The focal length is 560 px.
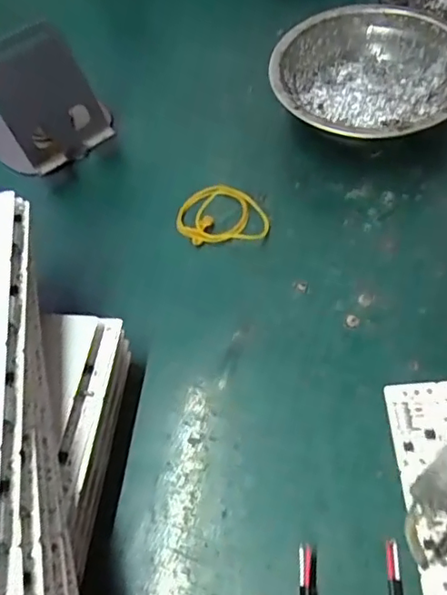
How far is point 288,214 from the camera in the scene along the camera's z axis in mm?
339

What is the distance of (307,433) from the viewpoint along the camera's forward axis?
0.894 feet

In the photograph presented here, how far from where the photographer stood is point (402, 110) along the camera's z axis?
1.144 ft

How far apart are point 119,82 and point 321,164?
0.341 metres

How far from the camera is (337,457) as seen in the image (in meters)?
0.265

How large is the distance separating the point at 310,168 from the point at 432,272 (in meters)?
0.103

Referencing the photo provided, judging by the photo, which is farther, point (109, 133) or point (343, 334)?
point (109, 133)

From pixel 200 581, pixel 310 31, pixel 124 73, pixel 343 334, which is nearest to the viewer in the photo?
pixel 200 581

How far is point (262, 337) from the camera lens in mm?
298

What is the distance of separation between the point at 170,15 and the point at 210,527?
0.474 meters

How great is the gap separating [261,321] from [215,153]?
13.8cm

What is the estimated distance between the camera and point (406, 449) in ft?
0.852

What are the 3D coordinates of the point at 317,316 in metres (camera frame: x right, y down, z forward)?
(0.051, 0.010, 0.303)

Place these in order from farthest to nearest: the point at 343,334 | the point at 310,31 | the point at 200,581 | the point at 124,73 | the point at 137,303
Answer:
the point at 124,73, the point at 310,31, the point at 137,303, the point at 343,334, the point at 200,581

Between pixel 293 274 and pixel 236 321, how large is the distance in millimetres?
44

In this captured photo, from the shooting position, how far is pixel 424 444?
25.9cm

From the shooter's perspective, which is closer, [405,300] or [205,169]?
[405,300]

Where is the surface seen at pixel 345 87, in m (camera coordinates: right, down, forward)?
(0.081, -0.140, 0.359)

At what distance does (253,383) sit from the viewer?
0.940 feet

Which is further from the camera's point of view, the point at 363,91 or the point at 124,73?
the point at 124,73

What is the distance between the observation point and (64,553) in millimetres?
216

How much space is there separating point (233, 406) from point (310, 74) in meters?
0.236

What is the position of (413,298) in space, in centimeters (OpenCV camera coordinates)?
(10.3, 0.1, 29.9)
